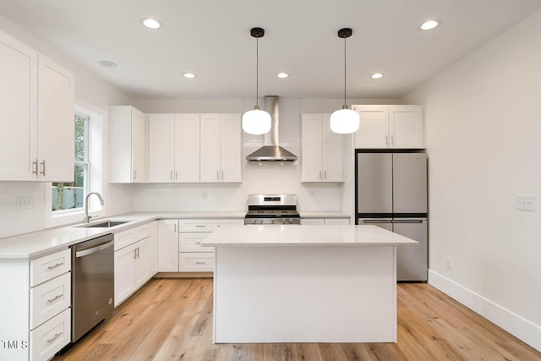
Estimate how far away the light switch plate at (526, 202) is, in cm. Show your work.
Endpoints: (515, 203), (534, 203)
True size ≈ 15.7 cm
Size in the image = 534 − 515 = 19 px
Focal length ≈ 290 px
Depth = focal length × true size / size in the image = 290 × 15.7 / 19 = 239.6 cm
